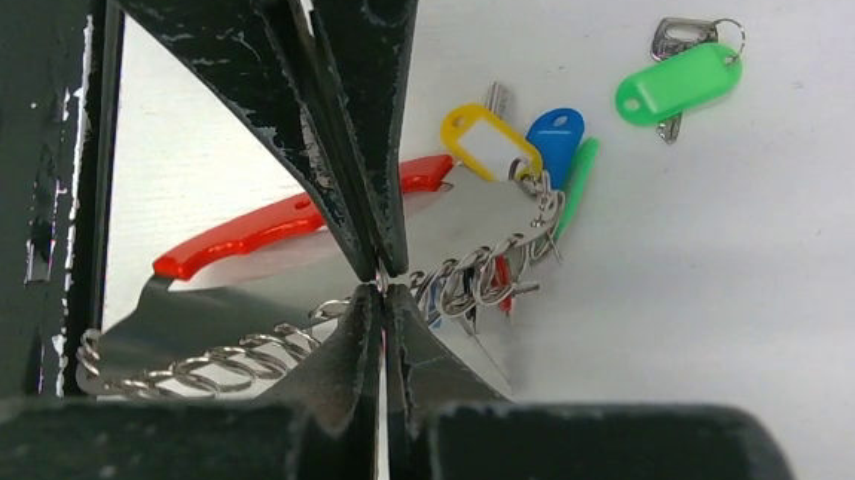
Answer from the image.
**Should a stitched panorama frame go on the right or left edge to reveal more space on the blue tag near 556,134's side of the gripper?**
Right.

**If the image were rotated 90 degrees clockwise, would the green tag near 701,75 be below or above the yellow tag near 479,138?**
Below.

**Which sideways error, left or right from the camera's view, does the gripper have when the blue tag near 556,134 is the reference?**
Left.

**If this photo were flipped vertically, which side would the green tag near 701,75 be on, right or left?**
Right.

